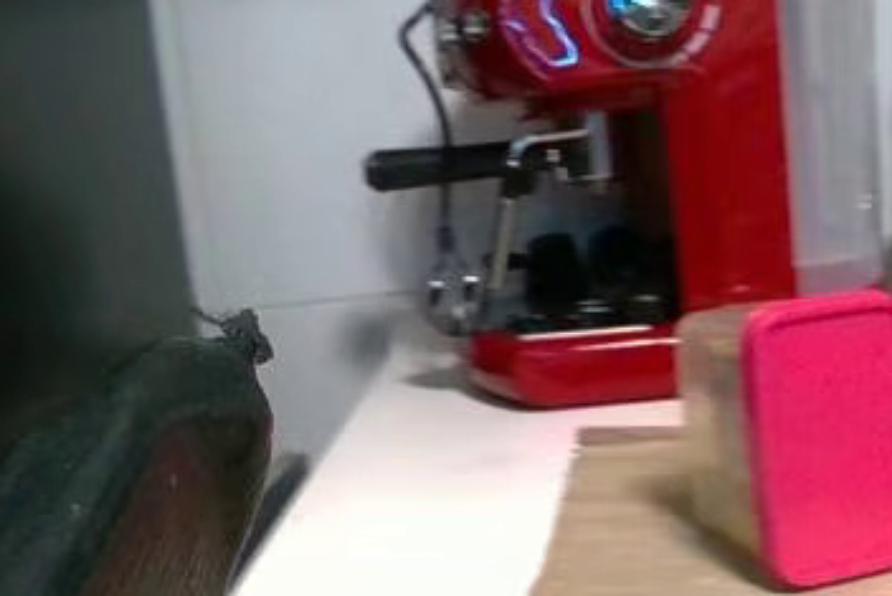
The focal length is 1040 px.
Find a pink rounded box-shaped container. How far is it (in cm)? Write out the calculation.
Position in the image: (814, 437)
Edge pixels: (789, 299), (818, 586)
Apparent span = sqrt((818 - 789)^2 + (586 - 299)^2) = 288 px
Actual span: about 9.1 cm
Depth = focal length * actual span / apparent span = 1040 * 9.1 / 288 = 32.9 cm
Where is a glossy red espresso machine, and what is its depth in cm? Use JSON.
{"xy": [672, 135], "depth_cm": 57.4}
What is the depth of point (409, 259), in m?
0.799
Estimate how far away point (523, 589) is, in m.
0.354
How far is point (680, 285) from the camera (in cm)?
59.4
